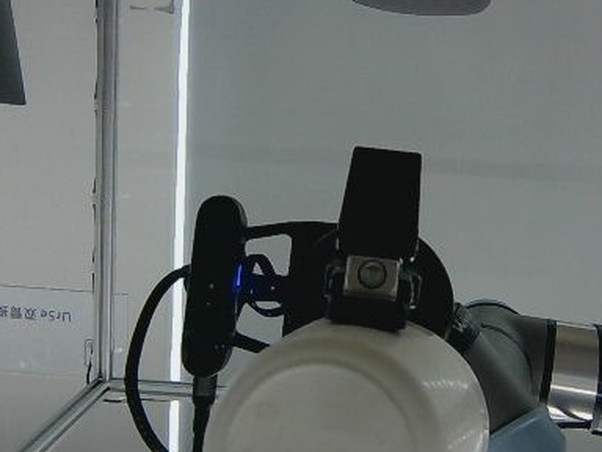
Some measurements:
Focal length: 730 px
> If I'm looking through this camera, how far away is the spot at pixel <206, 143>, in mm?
2526 mm
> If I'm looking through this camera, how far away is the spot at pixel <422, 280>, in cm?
32.3 cm
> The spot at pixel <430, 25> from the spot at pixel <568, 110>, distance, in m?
0.534 m
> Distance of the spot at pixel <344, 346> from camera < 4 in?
Nope
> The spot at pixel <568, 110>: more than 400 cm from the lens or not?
Nope
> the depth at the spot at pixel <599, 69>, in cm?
233.0 cm
